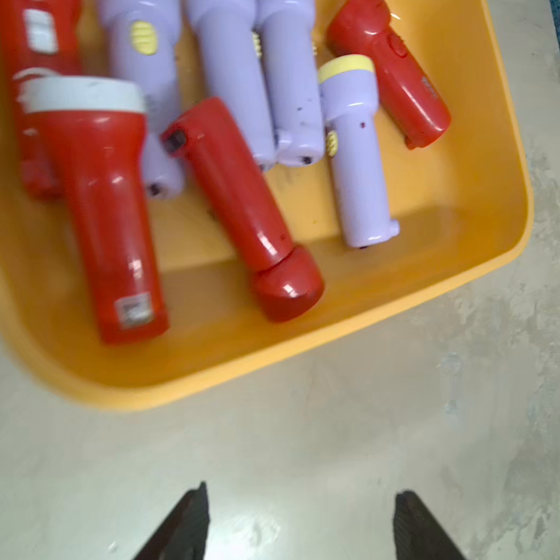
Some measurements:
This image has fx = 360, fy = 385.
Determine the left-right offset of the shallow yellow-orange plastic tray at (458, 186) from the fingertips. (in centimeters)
right: 13.9 cm
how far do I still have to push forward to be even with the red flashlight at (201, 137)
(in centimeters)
13.8 cm
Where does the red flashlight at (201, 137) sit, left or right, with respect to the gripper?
left
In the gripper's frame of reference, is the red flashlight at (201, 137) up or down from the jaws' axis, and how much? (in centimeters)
up: 7.9 cm
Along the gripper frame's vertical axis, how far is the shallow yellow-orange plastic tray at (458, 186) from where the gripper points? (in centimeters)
up: 3.4 cm
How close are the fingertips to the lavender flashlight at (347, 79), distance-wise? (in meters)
0.241 m
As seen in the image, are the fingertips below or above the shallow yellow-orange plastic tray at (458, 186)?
below
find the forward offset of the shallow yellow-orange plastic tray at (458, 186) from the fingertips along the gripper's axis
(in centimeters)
27.8 cm
